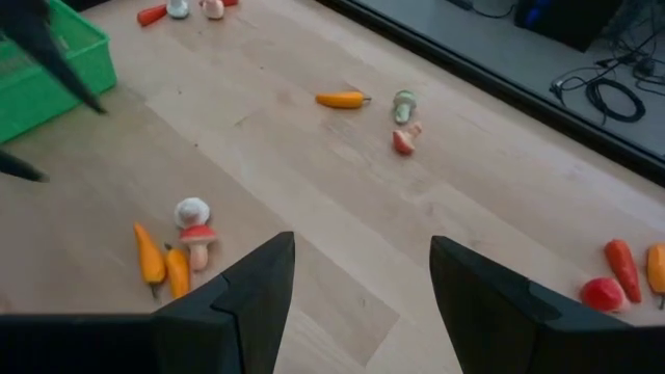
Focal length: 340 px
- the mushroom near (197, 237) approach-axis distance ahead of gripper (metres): 0.140
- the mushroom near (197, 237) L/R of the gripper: left
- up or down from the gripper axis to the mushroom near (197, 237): down
